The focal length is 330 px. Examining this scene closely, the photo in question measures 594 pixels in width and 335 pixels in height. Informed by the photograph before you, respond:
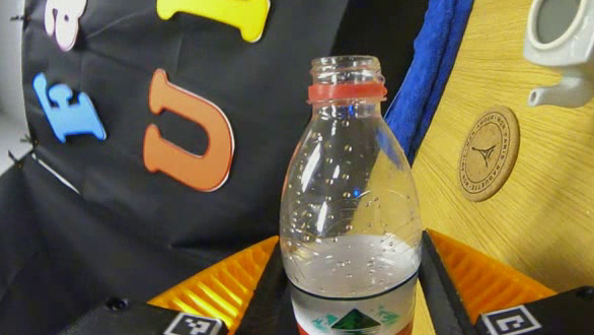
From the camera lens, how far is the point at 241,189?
68.3 cm

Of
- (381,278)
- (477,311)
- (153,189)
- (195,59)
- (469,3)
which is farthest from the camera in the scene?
(153,189)

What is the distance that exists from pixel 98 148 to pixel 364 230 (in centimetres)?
83.5

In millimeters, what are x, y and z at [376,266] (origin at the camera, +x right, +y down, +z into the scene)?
(25, 39, 103)

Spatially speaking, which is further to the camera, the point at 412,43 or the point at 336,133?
the point at 412,43

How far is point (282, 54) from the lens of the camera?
1.801ft

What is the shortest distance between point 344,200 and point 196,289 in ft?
0.207

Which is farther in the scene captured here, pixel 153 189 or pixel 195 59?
pixel 153 189

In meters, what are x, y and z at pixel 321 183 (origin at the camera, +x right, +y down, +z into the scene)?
(0.008, 0.006, 0.104)

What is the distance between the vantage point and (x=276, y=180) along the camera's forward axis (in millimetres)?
656

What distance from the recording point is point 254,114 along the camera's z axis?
60.8 centimetres

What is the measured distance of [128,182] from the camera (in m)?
0.750

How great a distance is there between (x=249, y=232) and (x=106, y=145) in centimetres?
42.9

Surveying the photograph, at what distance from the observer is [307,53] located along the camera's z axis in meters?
0.539

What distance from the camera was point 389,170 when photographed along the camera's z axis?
4.06 inches

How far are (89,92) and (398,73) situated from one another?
731 mm

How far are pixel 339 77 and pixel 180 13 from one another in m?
0.603

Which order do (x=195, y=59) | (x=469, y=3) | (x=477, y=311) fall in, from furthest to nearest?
(x=195, y=59)
(x=469, y=3)
(x=477, y=311)

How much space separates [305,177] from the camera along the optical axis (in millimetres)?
107

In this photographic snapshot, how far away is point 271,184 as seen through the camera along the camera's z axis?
2.178ft

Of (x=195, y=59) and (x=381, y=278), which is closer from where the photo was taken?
(x=381, y=278)

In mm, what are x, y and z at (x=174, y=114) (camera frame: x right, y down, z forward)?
(-263, -116, 649)

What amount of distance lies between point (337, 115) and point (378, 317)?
0.275 feet
